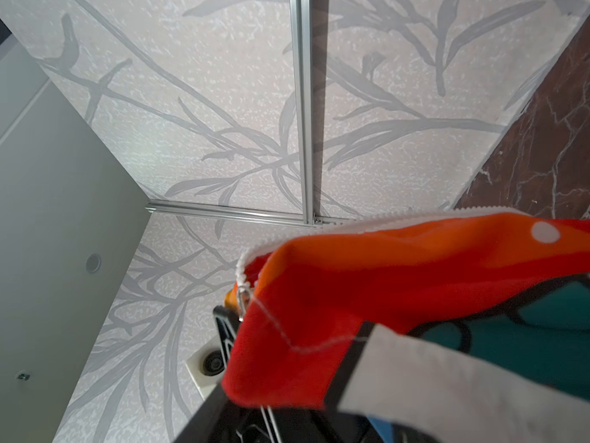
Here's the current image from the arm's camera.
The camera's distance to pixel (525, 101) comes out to 0.468m.
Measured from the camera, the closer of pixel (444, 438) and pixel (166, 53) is pixel (444, 438).
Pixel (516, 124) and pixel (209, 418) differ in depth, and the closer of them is pixel (209, 418).
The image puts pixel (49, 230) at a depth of 1.847m.
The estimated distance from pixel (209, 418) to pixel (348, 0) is 0.520m.
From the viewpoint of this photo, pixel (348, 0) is 0.435m away.
